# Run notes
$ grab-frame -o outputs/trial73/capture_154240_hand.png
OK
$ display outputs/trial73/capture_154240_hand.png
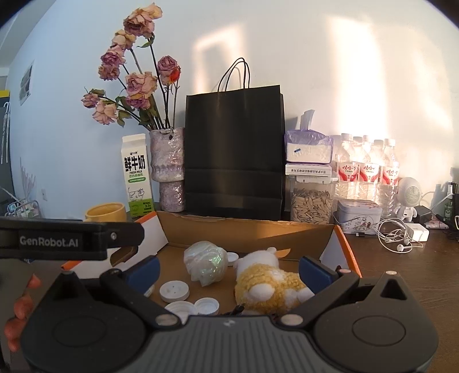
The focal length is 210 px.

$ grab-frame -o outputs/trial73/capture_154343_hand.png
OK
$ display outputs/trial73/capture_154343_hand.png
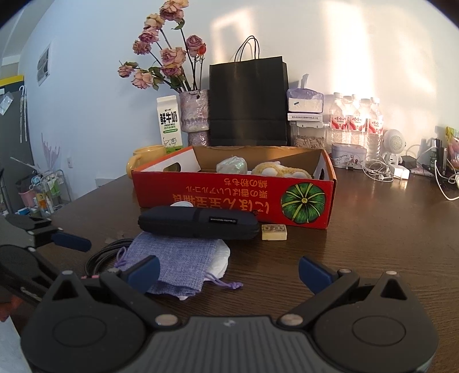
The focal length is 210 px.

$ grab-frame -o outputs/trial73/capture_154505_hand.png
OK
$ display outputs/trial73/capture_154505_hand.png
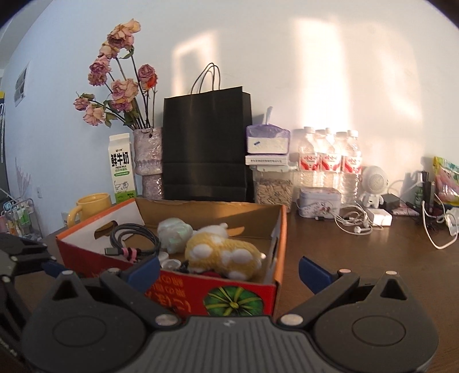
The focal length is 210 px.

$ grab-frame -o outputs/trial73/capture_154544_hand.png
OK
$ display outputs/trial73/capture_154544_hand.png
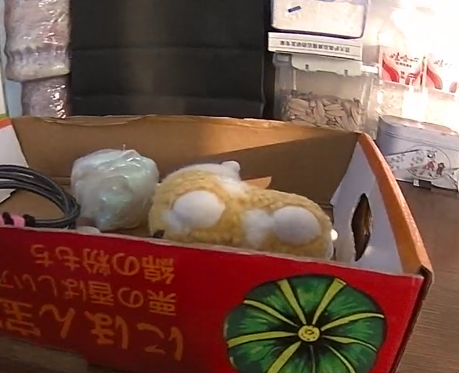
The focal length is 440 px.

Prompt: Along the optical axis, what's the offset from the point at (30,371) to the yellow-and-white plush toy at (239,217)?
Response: 5.7 cm.

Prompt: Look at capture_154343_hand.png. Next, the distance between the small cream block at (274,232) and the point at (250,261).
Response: 5.3 cm.

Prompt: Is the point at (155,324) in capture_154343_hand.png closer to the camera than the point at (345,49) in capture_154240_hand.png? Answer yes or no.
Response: Yes.

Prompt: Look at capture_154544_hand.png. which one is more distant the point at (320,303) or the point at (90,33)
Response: The point at (90,33).

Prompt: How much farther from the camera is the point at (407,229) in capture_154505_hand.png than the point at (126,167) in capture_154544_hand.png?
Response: 10.2 cm.

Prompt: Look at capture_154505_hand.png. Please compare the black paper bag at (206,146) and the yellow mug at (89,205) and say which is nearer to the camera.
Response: The yellow mug.

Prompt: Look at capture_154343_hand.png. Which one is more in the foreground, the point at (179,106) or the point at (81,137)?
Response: The point at (179,106).

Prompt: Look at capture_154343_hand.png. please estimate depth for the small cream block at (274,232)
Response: 26.1 cm.

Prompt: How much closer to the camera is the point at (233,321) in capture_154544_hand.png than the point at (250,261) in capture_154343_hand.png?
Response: 7.8 cm.

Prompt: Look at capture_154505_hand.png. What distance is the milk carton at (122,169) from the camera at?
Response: 60.0 cm.

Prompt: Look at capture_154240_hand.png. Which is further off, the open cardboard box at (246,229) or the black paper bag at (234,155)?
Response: The black paper bag.

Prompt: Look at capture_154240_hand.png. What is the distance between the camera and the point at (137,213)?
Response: 57.3 cm.

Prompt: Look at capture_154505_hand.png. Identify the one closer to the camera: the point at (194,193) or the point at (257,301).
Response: The point at (257,301).

